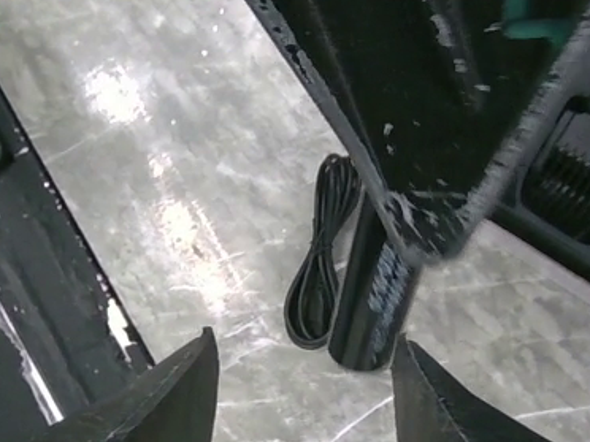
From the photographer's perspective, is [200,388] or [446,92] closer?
[446,92]

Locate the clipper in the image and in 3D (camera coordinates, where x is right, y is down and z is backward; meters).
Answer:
[375, 298], at (0.018, 0.018, -0.142)

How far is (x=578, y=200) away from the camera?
11.77 inches

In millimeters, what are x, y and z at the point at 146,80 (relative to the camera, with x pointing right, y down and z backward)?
(-88, -83, -385)

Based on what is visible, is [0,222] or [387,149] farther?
[0,222]

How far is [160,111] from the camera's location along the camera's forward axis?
382 mm

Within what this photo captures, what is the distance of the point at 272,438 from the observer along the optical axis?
356 mm

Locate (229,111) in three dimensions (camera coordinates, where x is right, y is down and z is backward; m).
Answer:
(-0.038, -0.064, -0.376)

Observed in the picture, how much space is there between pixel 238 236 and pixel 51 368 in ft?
0.451

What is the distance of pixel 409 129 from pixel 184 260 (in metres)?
0.278

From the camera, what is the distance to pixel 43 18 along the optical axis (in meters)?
0.396

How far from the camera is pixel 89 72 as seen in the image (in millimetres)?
390

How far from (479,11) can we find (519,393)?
294 millimetres

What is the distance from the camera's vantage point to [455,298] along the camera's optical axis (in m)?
0.350

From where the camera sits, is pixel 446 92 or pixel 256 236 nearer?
pixel 446 92

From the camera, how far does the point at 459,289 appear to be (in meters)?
0.350

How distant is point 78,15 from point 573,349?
0.352 m

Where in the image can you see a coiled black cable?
(321, 274)

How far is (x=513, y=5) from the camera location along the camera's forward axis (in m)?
0.094
